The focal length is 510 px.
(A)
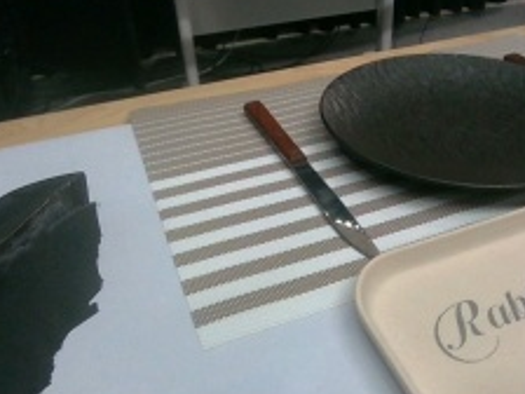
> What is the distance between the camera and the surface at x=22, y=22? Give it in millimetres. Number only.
1843
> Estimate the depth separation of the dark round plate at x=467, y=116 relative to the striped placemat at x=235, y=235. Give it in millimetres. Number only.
82
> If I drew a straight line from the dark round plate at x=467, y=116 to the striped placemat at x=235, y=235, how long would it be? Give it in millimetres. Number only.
213
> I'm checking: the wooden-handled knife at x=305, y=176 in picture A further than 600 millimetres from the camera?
No.
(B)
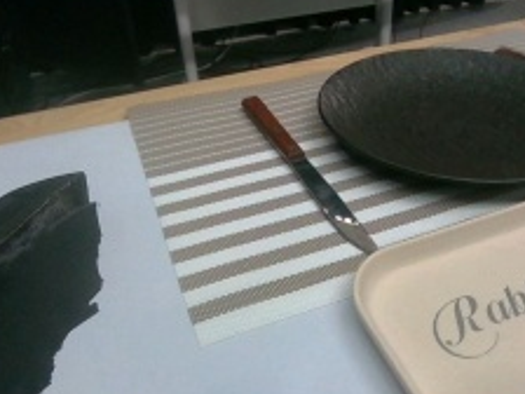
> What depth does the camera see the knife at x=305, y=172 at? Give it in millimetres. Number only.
339
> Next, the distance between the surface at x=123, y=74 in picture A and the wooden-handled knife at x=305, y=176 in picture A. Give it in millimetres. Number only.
1537
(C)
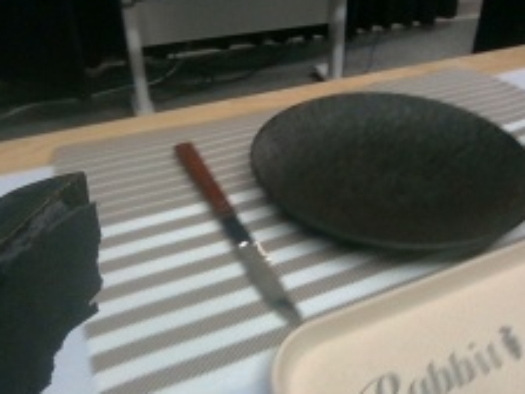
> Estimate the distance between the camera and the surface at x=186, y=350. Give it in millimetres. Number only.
264
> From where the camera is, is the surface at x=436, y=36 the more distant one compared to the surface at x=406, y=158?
Yes.
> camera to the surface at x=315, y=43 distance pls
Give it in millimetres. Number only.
2383
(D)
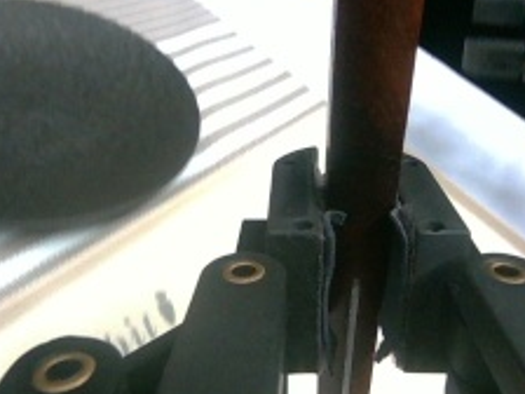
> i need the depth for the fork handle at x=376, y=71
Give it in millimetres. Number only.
75
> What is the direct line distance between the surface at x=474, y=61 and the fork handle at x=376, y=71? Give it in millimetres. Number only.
305
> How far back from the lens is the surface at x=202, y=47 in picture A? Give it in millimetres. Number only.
2226
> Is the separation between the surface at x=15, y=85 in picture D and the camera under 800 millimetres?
Yes.
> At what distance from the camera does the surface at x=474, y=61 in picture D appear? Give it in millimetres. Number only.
341
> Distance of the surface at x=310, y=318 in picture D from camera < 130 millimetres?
Yes.
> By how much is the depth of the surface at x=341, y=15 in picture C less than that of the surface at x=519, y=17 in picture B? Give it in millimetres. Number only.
537
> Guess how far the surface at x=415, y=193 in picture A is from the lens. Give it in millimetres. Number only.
323
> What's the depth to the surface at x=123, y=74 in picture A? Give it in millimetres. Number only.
1738
